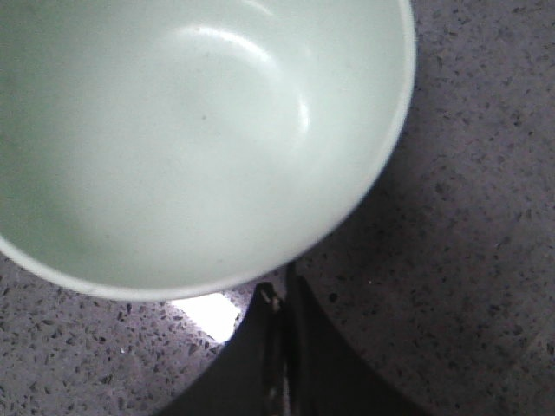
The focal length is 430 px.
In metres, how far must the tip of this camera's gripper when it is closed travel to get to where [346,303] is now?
0.044

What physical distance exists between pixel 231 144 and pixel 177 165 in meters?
0.021

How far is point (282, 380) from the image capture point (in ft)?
0.316

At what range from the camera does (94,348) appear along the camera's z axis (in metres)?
0.156

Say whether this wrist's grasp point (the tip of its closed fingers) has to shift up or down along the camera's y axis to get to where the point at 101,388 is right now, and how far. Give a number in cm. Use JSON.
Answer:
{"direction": "down", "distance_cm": 3.6}

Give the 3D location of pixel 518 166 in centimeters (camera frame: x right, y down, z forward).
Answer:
(9.0, -1.2, 16.0)

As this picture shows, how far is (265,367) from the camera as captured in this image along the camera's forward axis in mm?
75

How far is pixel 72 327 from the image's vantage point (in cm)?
15.8

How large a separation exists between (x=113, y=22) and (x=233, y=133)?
57mm

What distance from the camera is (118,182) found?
147mm

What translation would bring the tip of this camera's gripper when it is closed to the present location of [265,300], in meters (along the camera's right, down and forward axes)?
(-0.005, -0.008, -0.016)

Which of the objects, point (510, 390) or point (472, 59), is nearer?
point (510, 390)

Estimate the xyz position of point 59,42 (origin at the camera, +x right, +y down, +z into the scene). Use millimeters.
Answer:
(-72, -52, 145)

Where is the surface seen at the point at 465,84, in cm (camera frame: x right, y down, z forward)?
(7.4, -4.4, 16.7)

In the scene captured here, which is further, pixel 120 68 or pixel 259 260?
pixel 120 68

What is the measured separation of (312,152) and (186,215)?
4.9 cm

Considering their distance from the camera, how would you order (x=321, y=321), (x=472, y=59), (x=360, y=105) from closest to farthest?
(x=321, y=321)
(x=360, y=105)
(x=472, y=59)

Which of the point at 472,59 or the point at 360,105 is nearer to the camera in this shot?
the point at 360,105

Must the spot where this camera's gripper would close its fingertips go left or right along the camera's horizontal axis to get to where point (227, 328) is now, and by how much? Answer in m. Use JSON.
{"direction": "left", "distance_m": 0.020}

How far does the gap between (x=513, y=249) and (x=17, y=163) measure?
0.168 meters

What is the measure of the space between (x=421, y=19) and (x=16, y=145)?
0.155 m

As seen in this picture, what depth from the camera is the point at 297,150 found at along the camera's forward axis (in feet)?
0.504

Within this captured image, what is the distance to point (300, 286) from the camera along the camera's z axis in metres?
0.109

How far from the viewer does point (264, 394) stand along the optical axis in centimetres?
6.6

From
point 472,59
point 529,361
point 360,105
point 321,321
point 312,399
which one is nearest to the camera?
point 312,399

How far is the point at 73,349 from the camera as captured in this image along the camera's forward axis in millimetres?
157

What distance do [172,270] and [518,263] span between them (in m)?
0.120
